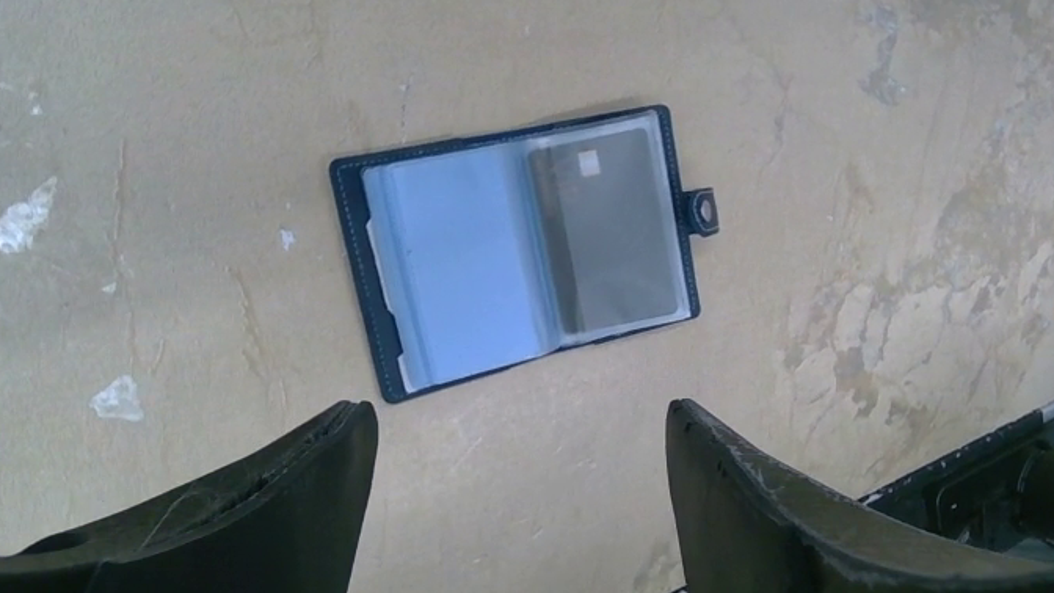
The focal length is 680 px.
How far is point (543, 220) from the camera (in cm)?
29.7
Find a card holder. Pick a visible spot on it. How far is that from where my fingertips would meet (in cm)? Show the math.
Where the fingertips would meet: pixel (519, 415), depth ≈ 14.8 cm
Card holder: pixel (518, 231), depth ≈ 29.4 cm
Forward = object depth - fingertip depth = 29.4 - 14.8 = 14.6 cm
Right of the fingertips ≈ -0.8 cm
Down from the fingertips ≈ -5.5 cm
Total distance = √(forward² + right² + down²) = √(14.6² + (-0.8)² + (-5.5)²) = 15.6 cm
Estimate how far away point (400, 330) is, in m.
0.280
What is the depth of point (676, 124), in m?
0.337
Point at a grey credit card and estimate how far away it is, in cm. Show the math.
Pixel: (592, 176)
Edges: (589, 138), (626, 322)
Span in the image = √((626 - 589)² + (322 - 138)²) = 188 px
Physical span ≈ 8.5 cm
Depth = focal length · physical span / span in the image = 680 · 8.5 / 188 = 30.7 cm
